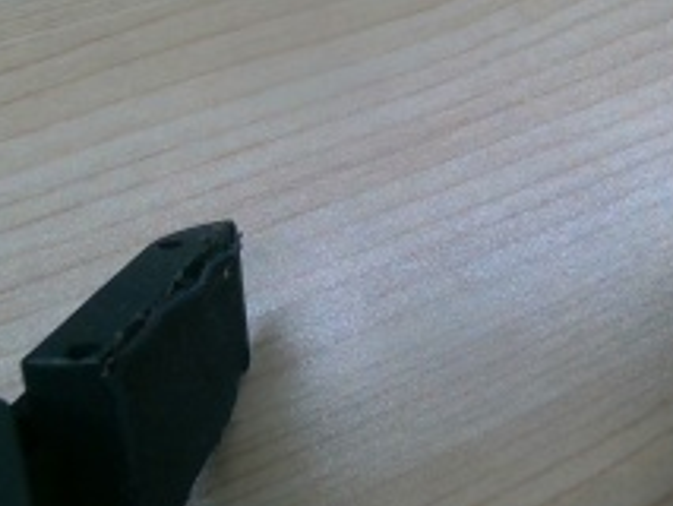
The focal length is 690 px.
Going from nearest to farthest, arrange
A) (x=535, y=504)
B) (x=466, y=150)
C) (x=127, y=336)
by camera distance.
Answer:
(x=127, y=336), (x=535, y=504), (x=466, y=150)

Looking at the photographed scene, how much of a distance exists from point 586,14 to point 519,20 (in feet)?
0.04

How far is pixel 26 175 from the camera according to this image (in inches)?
5.12

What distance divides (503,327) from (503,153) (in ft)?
0.11

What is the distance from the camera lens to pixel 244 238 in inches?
4.69

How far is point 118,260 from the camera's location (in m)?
0.12

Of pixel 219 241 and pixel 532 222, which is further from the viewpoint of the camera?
pixel 532 222

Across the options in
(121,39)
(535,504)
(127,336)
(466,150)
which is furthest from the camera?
(121,39)

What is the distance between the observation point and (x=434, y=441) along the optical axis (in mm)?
100

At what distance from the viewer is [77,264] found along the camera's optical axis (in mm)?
121

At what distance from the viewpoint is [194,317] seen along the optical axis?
0.08m

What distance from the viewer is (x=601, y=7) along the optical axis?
0.13 m

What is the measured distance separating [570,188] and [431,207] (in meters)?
0.03

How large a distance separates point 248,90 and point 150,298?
68 millimetres

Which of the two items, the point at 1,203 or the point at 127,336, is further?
the point at 1,203

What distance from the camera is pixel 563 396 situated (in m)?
0.10

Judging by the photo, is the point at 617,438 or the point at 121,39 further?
the point at 121,39

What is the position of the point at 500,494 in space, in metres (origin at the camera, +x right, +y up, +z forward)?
(0.023, -0.034, 0.096)

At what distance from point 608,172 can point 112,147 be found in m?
0.09

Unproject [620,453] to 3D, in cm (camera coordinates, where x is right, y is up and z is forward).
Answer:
(4.1, -2.9, 9.6)

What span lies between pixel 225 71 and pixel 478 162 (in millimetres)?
53

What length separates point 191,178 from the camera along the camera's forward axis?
12.6 cm

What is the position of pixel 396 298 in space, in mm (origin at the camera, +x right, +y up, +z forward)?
(10, -7, 111)
